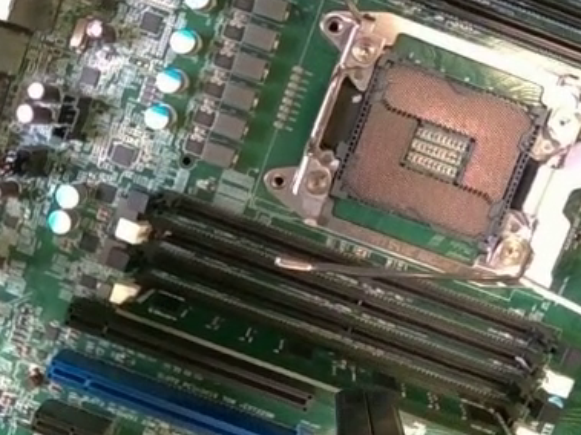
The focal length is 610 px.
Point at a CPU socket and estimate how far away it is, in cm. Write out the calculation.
Location: (423, 155)
Edges: (322, 103), (571, 193)
Size in pixels = sqrt((571 - 322)^2 + (193 - 103)^2) = 265 px
Real size: about 8.6 cm
Depth = focal length * real size / size in pixels = 610 * 8.6 / 265 = 19.8 cm
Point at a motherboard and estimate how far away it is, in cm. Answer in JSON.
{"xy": [552, 121], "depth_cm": 20.0}
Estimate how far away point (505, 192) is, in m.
0.206
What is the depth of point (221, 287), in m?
0.209
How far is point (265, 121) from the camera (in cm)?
20.7
